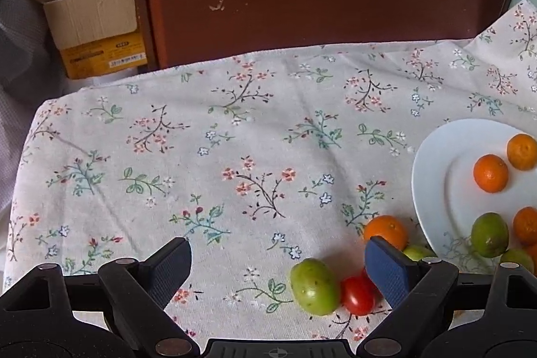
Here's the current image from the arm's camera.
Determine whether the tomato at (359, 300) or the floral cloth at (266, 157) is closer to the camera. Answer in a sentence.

Measured from the camera, the closer of the tomato at (359, 300) and the floral cloth at (266, 157) is the tomato.

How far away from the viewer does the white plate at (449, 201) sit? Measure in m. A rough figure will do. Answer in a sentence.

The white plate at (449, 201) appears at a camera distance of 0.26 m.

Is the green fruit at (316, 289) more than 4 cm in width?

no

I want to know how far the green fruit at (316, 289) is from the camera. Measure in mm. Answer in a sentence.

The green fruit at (316, 289) lies at roughly 194 mm from the camera.

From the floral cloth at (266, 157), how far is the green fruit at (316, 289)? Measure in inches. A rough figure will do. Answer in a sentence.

distance from the floral cloth at (266, 157) to the green fruit at (316, 289) is roughly 5 in

